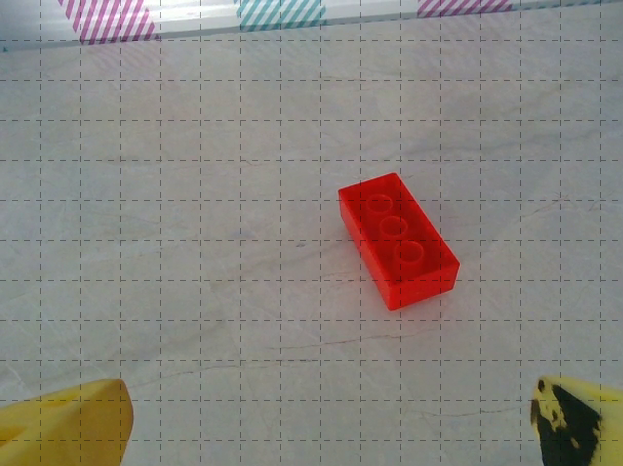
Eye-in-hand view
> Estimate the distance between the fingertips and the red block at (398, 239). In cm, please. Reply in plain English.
About 10.0 cm from the red block at (398, 239).
